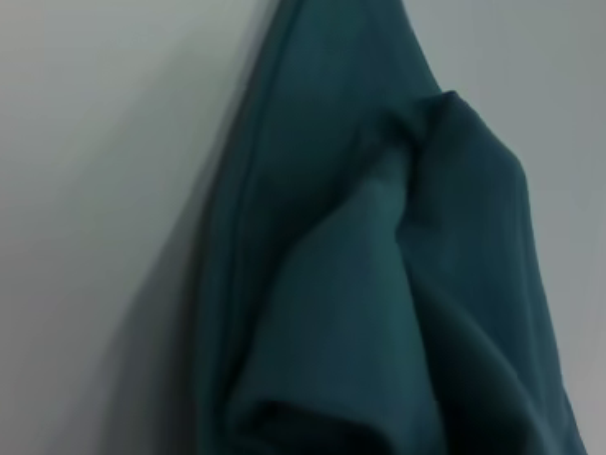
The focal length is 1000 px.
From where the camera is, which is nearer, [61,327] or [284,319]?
[61,327]

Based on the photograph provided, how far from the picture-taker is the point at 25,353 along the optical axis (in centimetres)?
15.4

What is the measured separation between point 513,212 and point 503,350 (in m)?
0.04

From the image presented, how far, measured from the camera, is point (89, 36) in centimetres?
17.5

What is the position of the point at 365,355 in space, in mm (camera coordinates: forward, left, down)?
(193, -12, 24)

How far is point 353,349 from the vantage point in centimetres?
19.2

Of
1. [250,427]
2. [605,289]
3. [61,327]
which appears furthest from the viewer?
[605,289]

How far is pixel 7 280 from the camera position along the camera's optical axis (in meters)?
0.15

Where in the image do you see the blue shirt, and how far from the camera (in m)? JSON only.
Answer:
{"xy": [386, 314], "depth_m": 0.200}

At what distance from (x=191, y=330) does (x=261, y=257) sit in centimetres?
2.8

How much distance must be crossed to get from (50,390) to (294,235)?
0.09 m

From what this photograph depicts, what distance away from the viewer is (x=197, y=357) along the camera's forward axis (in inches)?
7.57

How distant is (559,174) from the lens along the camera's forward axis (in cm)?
49.5

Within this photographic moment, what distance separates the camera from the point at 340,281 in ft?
0.66

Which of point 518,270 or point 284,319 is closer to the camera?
point 284,319

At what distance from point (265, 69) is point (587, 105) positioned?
0.39m

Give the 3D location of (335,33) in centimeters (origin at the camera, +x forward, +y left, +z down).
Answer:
(26.4, -0.9, -5.1)

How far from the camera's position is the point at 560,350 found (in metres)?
0.46
